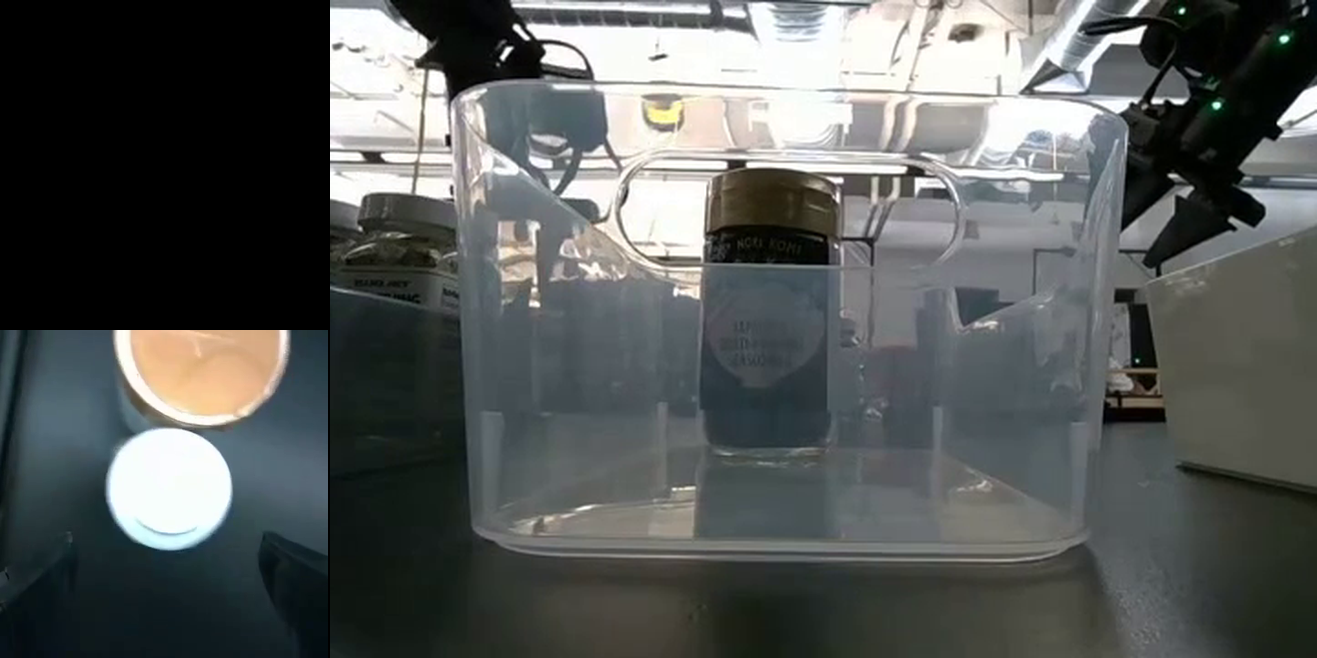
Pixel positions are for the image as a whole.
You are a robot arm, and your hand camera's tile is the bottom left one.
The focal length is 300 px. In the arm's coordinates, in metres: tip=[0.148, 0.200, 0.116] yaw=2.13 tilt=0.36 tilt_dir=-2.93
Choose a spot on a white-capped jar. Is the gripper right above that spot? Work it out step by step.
White-capped jar: at (168, 488)
Where the gripper would land: (167, 547)
Offset right in the picture ≈ 0.000 m
Offset up in the picture ≈ 0.022 m
Picture right, in the arm's axes = (cos(yaw), sin(yaw)) = (cos(2.13), sin(2.13)) = (-0.531, 0.848)
Picture up, in the arm's axes = (-sin(yaw), cos(yaw)) = (-0.848, -0.531)
Move = offset right × picture right + offset up × picture up = 0.000 × (-0.531, 0.848) + 0.022 × (-0.848, -0.531) = (-0.019, -0.012) m
Goal = tip + move = (0.148, 0.200) + (-0.019, -0.012) = (0.129, 0.188) m
Length of the move = √((-0.019)² + (-0.012)²) = 0.022 m
Lined up (within 0.02 m)? 0.022 ≥ 0.02, so no
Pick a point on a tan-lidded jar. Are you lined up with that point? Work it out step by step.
Tan-lidded jar: at (202, 371)
Where the gripper would land: (167, 547)
Offset right in the picture ≈ 0.011 m
Offset up in the picture ≈ 0.063 m
Picture right, in the arm's axes = (cos(yaw), sin(yaw)) = (cos(2.13), sin(2.13)) = (-0.531, 0.848)
Picture up, in the arm's axes = (-sin(yaw), cos(yaw)) = (-0.848, -0.531)
Move = offset right × picture right + offset up × picture up = 0.011 × (-0.531, 0.848) + 0.063 × (-0.848, -0.531) = (-0.059, -0.024) m
Goal = tip + move = (0.148, 0.200) + (-0.059, -0.024) = (0.089, 0.176) m
Length of the move = √((-0.059)² + (-0.024)²) = 0.064 m
Lined up (within 0.02 m)? 0.064 ≥ 0.02, so no
